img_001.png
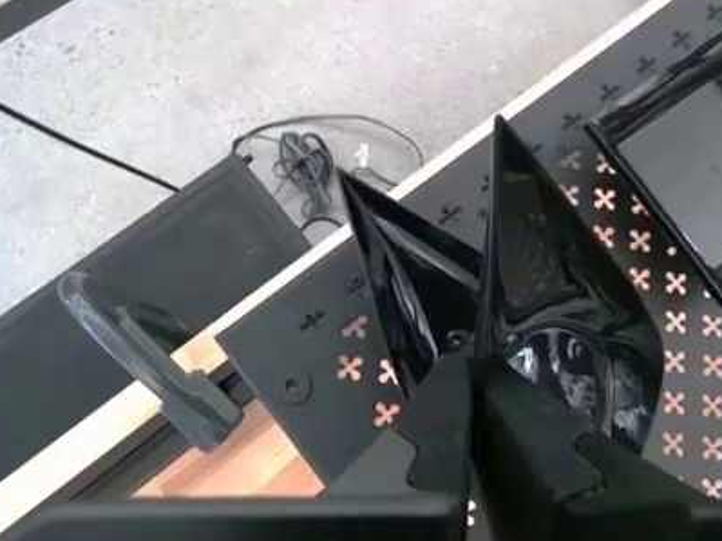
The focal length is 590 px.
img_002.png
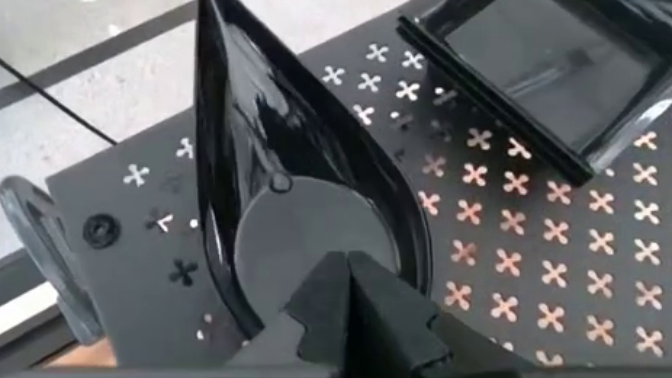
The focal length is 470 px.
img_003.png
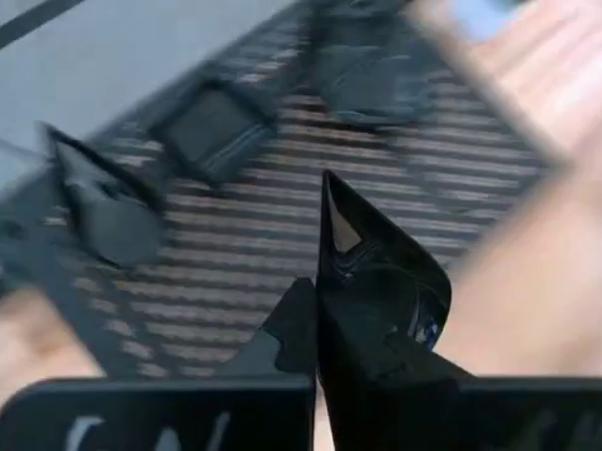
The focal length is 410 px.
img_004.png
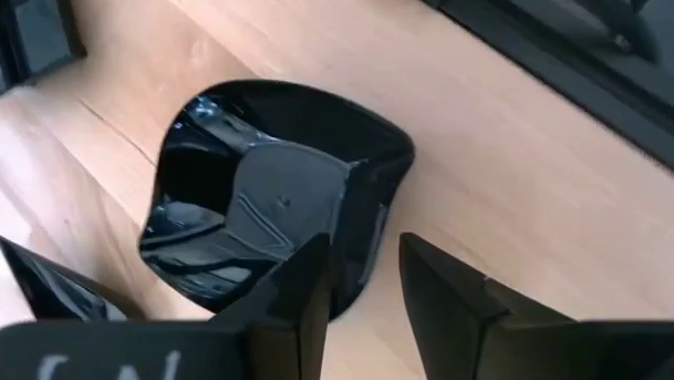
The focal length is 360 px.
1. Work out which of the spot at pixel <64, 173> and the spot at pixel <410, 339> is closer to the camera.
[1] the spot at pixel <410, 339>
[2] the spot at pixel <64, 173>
1
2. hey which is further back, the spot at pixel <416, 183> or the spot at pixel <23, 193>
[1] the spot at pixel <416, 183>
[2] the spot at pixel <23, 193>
2
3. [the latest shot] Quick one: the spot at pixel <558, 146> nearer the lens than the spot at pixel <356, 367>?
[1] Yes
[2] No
1
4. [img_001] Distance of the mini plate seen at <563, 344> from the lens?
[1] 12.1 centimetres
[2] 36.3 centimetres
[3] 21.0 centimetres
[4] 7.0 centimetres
1
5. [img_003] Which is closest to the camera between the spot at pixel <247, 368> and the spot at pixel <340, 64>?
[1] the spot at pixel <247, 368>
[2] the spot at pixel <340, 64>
1
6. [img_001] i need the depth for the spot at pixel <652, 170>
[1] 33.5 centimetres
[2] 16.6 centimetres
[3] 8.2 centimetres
2
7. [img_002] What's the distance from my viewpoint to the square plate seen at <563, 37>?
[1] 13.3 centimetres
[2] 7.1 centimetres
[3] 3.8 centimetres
1
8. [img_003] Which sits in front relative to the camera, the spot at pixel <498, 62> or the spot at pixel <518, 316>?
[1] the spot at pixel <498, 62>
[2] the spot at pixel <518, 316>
2
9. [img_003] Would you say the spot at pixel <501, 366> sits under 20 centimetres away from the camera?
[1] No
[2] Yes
1
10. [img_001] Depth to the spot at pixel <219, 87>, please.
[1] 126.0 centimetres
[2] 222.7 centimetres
1
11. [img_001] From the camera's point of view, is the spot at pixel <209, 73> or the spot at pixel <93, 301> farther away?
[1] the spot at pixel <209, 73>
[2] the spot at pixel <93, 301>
1
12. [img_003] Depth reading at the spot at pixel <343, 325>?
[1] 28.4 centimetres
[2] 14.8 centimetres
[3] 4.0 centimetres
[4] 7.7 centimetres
4
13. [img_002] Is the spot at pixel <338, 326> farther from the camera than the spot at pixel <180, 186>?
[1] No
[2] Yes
1
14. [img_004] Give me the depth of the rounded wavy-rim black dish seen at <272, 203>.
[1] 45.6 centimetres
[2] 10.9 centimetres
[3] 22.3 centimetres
2
